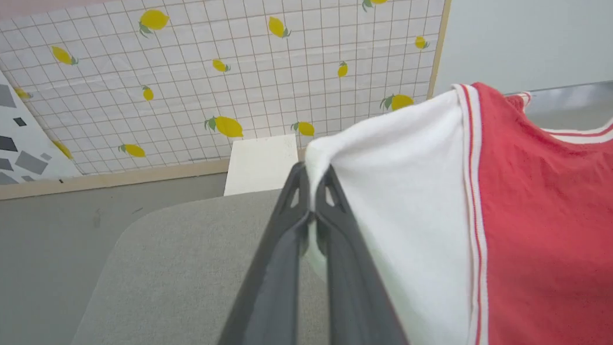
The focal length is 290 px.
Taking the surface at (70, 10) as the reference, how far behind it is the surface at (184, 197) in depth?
0.356 m

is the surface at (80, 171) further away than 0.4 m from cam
yes

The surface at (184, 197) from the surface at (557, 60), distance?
1.567 m

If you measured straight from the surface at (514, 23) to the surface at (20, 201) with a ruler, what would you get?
2.024 m

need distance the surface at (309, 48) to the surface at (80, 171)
0.931 m

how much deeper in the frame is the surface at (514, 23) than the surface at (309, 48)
0.201 m

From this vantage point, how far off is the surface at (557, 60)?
1.115 m

